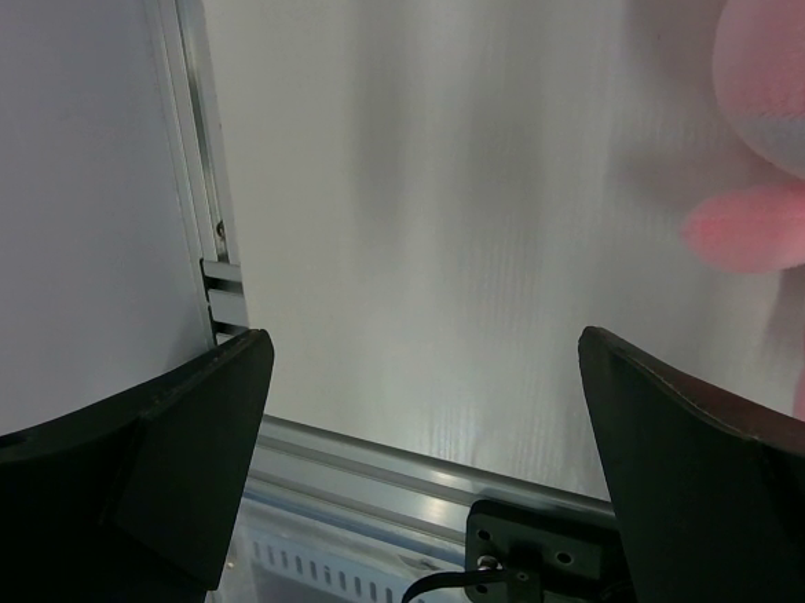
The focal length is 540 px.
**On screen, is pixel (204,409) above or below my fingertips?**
below

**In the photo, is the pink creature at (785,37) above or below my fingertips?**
above

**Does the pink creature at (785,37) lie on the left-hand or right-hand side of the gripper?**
right

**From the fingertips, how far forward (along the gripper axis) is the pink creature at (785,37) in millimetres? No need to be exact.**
27mm

